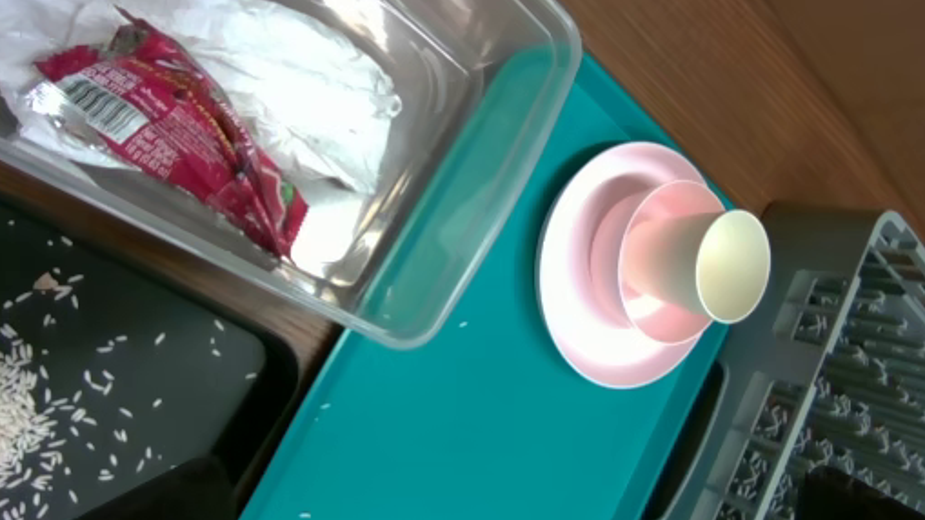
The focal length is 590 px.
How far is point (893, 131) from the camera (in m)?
0.594
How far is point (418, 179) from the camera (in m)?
0.360
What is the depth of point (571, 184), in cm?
40.8
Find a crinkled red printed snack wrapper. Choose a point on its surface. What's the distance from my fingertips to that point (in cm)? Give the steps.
Where the fingertips would meet: pixel (511, 489), depth ≈ 9.5 cm
Crinkled red printed snack wrapper: pixel (140, 95), depth ≈ 24.3 cm
Ahead = object depth - fingertip depth = 24.3 - 9.5 = 14.8 cm
Right of the fingertips ≈ -15.6 cm
Down from the fingertips ≈ -11.1 cm
Total distance = sqrt(ahead^2 + right^2 + down^2) = sqrt(14.8^2 + (-15.6)^2 + (-11.1)^2) = 24.2 cm
